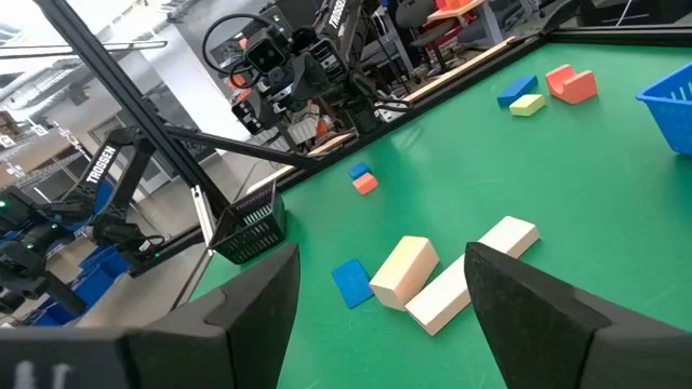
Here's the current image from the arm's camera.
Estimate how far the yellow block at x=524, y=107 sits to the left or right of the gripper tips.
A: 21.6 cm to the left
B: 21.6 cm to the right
B
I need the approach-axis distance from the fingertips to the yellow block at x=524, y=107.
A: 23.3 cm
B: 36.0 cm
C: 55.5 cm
B
